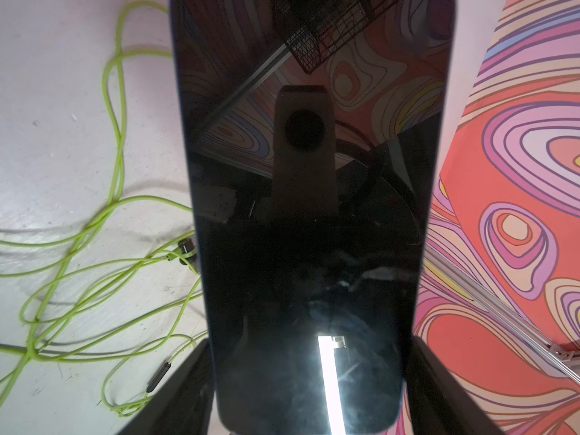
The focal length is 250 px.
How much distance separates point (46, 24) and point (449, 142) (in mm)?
556

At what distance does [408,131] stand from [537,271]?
727mm

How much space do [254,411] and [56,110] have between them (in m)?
0.140

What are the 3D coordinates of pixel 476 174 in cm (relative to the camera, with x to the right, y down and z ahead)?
(40.6, -8.8, 52.2)

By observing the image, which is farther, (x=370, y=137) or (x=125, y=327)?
(x=125, y=327)

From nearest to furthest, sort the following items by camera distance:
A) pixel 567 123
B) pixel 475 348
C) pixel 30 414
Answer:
1. pixel 30 414
2. pixel 567 123
3. pixel 475 348

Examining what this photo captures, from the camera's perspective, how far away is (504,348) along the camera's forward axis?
0.642 m

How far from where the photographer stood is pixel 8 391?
0.176 meters

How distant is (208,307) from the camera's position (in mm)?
86

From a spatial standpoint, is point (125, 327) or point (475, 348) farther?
point (475, 348)

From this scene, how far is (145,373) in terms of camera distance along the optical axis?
26.2cm

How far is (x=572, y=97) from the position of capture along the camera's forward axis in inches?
13.19

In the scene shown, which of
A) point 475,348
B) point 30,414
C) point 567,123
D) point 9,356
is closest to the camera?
point 9,356

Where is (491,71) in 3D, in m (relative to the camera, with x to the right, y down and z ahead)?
(0.335, -0.227, 0.392)

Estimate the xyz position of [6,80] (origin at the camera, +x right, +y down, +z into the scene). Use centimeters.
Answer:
(-10.5, -4.8, 9.9)

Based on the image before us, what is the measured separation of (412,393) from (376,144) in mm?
79

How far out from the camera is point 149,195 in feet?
0.517

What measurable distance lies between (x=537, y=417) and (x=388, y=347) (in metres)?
0.823

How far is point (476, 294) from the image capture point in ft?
2.333

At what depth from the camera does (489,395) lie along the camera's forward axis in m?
0.597

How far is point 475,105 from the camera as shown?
0.443m

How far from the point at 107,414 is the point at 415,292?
0.322m

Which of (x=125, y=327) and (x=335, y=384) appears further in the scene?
(x=125, y=327)
